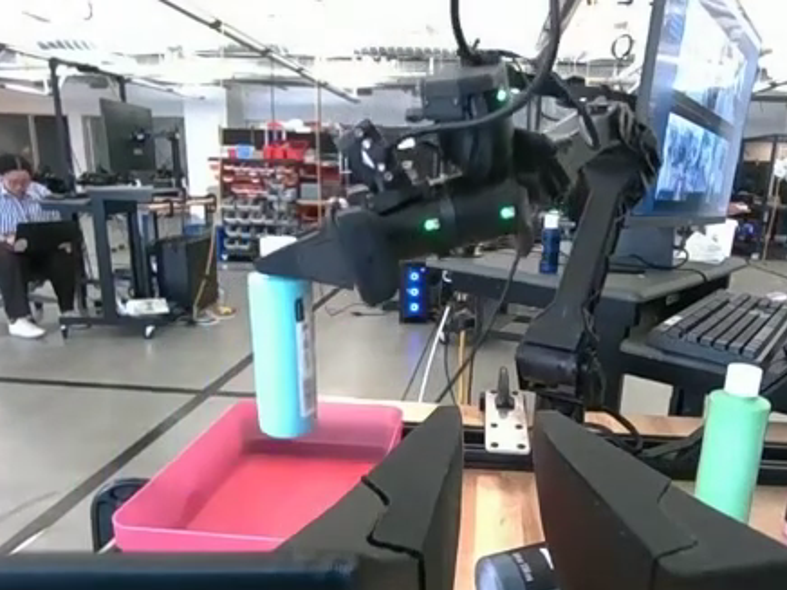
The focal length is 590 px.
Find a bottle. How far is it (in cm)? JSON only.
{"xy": [282, 354], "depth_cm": 45.7}
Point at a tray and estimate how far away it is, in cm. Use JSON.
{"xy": [253, 500], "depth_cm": 56.9}
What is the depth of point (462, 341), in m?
1.40
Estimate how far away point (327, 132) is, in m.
5.15
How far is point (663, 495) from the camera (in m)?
0.07
